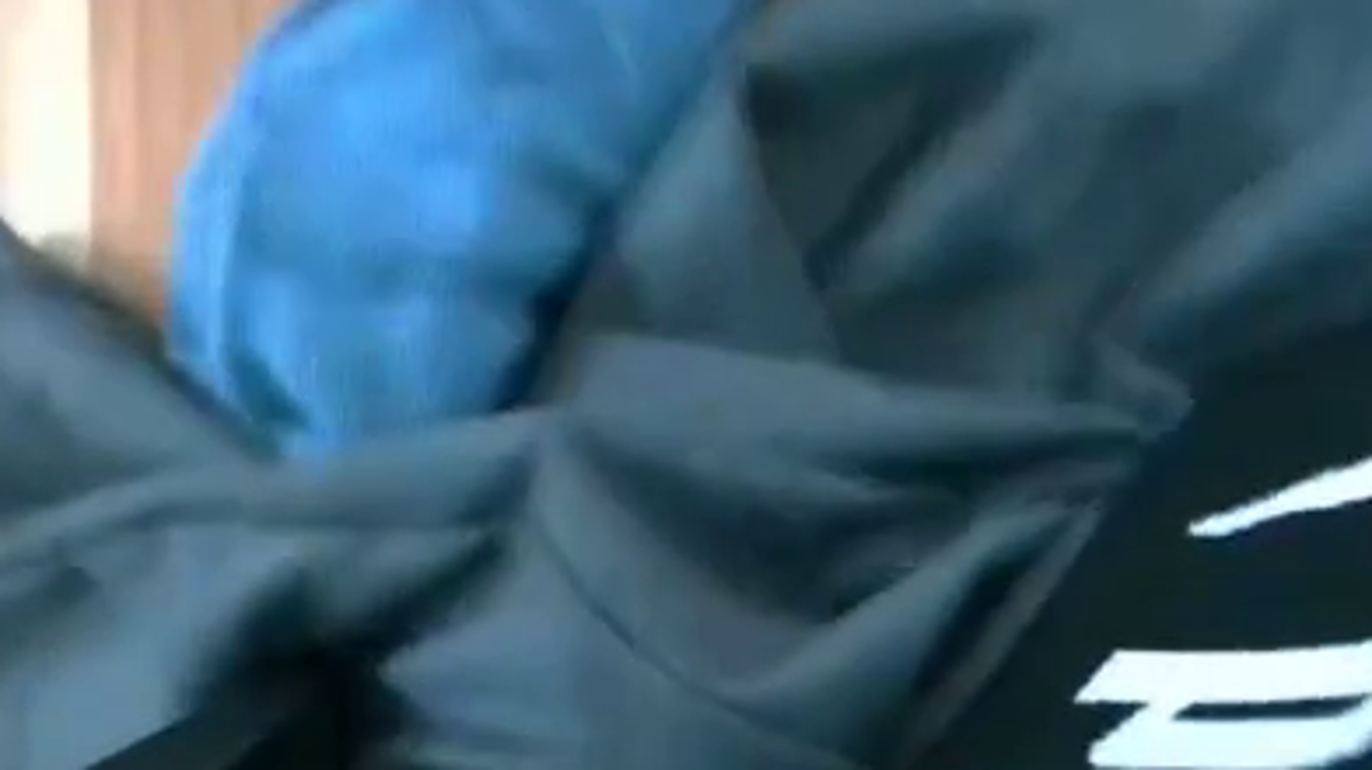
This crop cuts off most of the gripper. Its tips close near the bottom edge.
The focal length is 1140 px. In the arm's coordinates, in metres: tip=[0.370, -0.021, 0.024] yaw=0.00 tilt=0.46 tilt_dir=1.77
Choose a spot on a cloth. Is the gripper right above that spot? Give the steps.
Cloth: pixel (463, 89)
Where the gripper would land: (690, 732)
Error right in the picture ≈ -0.019 m
Error up in the picture ≈ 0.057 m
Picture right, in the arm's axes = (cos(yaw), sin(yaw)) = (cos(0.00), sin(0.00)) = (1.000, 0.000)
Picture up, in the arm's axes = (-sin(yaw), cos(yaw)) = (0.000, 1.000)
Move = error right * picture right + error up * picture up = -0.019 * (1.000, 0.000) + 0.057 * (0.000, 1.000) = (-0.019, 0.057) m
New position = tip + move = (0.370, -0.021) + (-0.019, 0.057) = (0.351, 0.036) m
Distance to move = sqrt((-0.019)^2 + 0.057^2) = 0.060 m
Lined up (within 0.02 m)? 0.060 >= 0.02, so no
